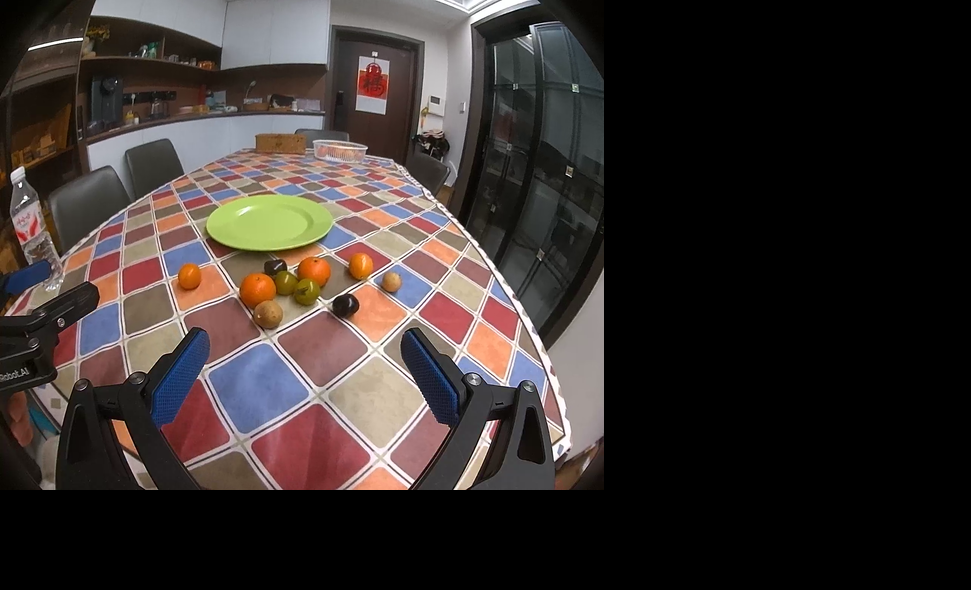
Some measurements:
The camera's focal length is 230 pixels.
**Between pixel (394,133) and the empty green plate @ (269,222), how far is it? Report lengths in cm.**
246.4 centimetres

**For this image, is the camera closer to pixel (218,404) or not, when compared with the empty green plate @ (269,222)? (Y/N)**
Y

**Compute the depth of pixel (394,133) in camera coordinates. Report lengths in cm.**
218.7 centimetres

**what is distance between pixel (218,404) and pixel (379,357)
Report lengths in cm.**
15.4 centimetres

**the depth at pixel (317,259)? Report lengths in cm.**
28.2 centimetres

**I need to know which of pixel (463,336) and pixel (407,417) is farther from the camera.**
Pixel (463,336)

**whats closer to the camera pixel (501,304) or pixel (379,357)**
Pixel (379,357)

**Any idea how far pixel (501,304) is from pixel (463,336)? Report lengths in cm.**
12.8 centimetres

